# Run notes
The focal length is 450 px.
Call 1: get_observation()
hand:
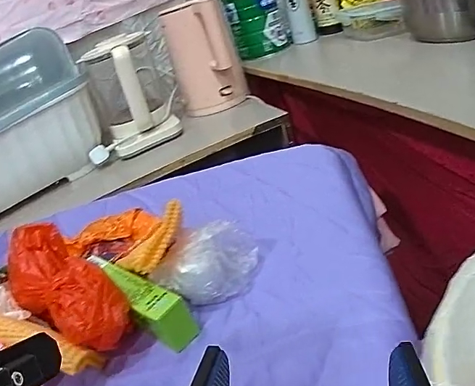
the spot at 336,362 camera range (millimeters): 281
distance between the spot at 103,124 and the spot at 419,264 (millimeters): 702
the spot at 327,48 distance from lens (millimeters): 937
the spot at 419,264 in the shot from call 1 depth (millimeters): 798
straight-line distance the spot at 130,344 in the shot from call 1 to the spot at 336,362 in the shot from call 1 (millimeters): 175
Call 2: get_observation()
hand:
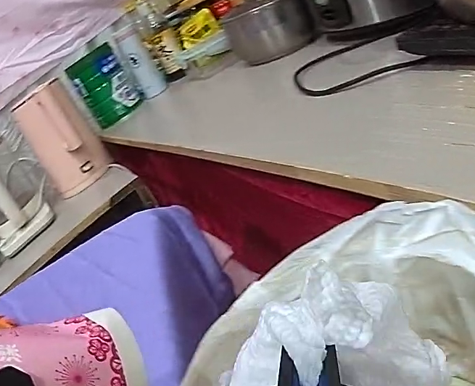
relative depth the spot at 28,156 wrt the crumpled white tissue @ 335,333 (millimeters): 917
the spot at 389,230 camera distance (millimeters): 286
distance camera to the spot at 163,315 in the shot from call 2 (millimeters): 396
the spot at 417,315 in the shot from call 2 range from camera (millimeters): 301
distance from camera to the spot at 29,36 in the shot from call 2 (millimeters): 1004
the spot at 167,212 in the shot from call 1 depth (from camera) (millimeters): 363
